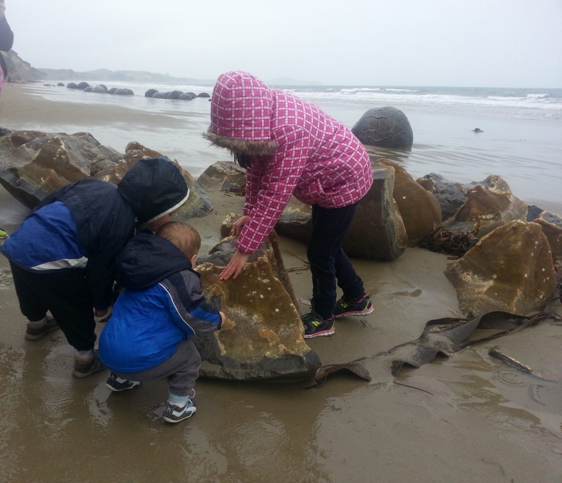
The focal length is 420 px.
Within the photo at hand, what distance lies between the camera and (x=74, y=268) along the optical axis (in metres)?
1.99

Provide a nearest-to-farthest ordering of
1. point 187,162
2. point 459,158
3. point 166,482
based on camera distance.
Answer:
1. point 166,482
2. point 187,162
3. point 459,158

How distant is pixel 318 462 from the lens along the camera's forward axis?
166 cm

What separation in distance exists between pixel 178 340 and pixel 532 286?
2641 mm

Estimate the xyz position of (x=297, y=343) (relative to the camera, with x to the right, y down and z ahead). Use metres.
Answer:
(0.09, 0.54, 2.23)

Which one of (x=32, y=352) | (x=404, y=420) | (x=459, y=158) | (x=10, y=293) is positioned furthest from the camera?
(x=459, y=158)

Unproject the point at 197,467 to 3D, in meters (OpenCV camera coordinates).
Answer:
(-0.32, 0.86, 1.61)

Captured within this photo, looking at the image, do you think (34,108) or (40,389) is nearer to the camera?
(40,389)

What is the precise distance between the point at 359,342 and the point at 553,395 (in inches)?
40.4

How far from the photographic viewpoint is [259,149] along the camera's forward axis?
2150 millimetres

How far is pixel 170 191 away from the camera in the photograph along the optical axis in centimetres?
199

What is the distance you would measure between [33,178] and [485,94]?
44.0m

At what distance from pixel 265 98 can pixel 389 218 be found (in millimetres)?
1863

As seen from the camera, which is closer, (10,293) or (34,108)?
(10,293)

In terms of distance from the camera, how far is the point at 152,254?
1.80 metres

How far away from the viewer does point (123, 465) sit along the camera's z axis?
1600mm

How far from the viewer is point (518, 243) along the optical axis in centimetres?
319

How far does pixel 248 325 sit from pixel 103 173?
8.62 feet

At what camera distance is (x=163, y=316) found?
184cm

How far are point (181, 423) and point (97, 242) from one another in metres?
0.89

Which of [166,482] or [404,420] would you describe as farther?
[404,420]

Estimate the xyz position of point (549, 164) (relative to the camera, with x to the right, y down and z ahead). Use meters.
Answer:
(5.66, -1.61, 8.91)

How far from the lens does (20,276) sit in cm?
204
